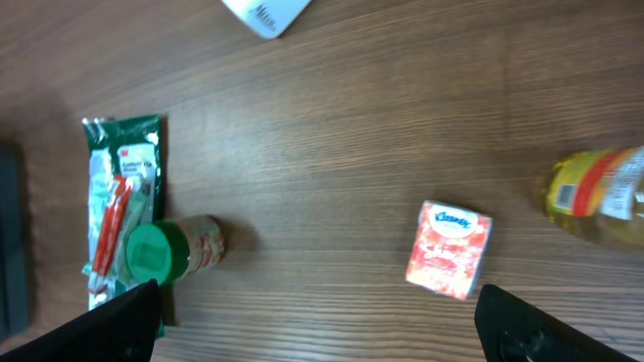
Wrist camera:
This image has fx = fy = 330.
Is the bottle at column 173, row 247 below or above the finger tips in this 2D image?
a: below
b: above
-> b
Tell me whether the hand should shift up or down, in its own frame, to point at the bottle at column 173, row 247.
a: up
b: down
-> b
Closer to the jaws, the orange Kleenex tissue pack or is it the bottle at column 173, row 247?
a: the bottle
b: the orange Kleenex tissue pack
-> b
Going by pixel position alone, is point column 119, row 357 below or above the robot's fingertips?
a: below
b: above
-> a
